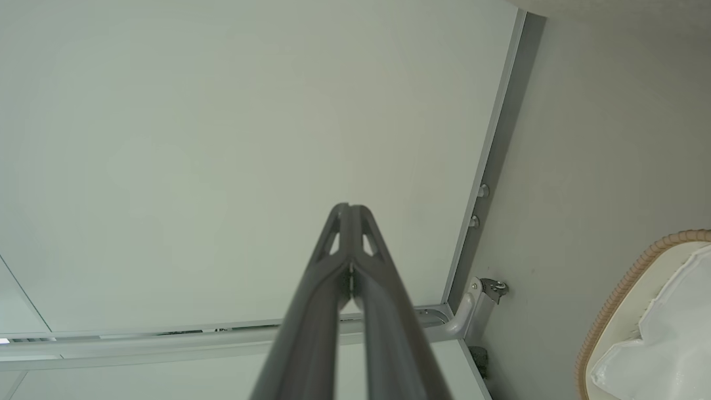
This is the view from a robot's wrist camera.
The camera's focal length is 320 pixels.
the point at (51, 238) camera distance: 689 mm.
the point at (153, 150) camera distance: 626 mm.
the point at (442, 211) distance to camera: 873 mm.
